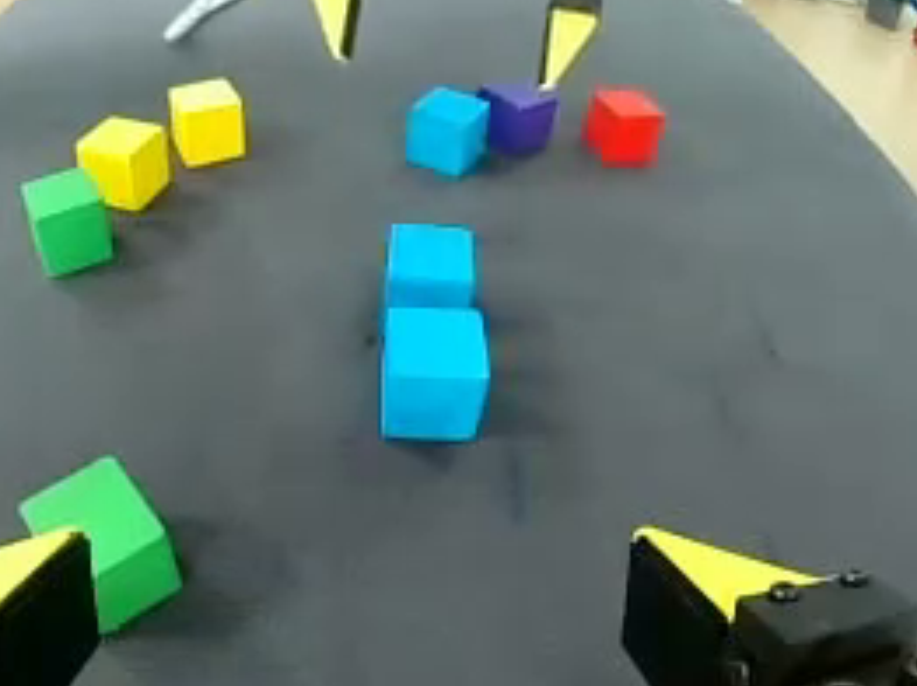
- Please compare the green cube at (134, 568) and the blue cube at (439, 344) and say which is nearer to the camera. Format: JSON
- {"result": "green cube"}
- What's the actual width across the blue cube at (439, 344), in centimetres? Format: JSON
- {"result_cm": 3.1}
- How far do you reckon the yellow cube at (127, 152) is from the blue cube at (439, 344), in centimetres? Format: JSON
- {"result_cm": 16.8}
